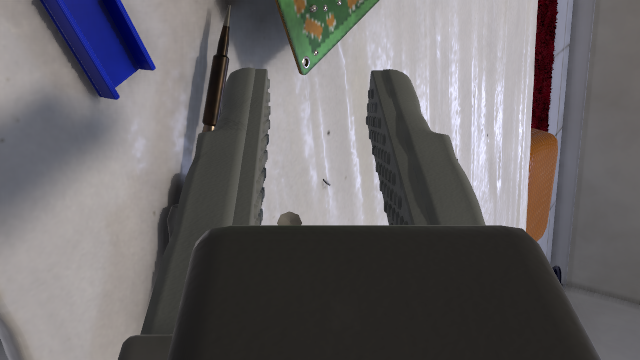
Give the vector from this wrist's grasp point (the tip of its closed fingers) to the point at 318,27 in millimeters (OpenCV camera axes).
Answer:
(0, -44, 91)

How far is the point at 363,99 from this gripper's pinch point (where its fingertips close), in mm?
194

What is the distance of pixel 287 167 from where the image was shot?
30.6 cm

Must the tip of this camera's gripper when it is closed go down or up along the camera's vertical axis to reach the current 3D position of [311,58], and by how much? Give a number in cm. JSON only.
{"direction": "up", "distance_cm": 3.0}

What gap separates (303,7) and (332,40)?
0.088ft

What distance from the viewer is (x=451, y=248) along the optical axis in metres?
0.05

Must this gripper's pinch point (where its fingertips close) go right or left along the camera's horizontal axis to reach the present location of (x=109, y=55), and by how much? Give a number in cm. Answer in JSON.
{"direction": "left", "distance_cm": 7.5}

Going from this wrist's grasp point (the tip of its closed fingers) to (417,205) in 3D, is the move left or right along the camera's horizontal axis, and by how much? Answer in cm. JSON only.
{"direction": "right", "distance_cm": 1.9}

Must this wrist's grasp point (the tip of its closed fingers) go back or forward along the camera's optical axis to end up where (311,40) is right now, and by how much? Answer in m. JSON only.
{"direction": "forward", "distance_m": 0.088}

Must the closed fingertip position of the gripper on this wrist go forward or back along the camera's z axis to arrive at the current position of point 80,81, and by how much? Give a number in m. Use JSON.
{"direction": "forward", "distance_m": 0.034}

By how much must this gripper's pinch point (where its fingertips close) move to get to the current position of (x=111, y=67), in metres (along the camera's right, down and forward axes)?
(-0.075, -0.016, 0.040)

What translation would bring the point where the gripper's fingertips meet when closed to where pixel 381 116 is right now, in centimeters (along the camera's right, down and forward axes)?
(1.6, 0.9, -2.5)

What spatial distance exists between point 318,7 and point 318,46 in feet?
0.06

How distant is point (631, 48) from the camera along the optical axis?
2.46 metres

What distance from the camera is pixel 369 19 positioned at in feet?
1.14

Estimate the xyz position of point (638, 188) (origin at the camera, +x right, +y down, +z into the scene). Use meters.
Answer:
(1.492, 0.040, 2.675)

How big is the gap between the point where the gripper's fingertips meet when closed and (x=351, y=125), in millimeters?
185

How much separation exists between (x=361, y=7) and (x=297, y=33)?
5.3 cm

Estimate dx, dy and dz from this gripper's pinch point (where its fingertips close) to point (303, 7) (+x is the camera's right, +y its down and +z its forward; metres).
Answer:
(-0.007, -0.050, 0.080)

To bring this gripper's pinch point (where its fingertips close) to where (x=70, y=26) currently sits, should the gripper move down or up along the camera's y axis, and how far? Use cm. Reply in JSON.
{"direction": "up", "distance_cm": 2.5}
